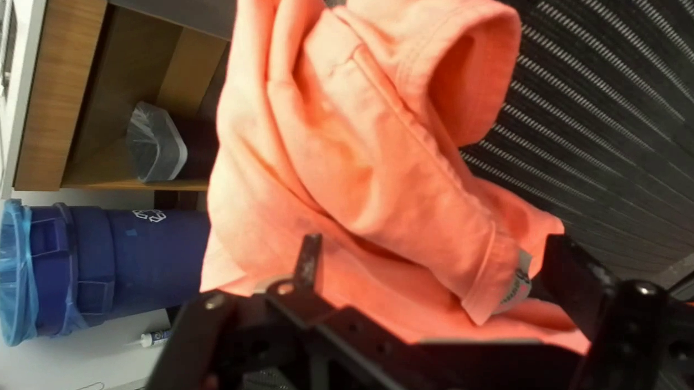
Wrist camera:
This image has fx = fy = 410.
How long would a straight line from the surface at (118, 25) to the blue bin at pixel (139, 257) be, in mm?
approx. 894 mm
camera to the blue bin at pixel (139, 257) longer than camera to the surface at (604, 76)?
yes
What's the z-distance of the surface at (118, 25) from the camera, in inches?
approx. 60 in
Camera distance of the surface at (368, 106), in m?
approx. 0.15 m
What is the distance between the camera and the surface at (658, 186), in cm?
approx. 25 cm
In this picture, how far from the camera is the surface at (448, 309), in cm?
approx. 19 cm
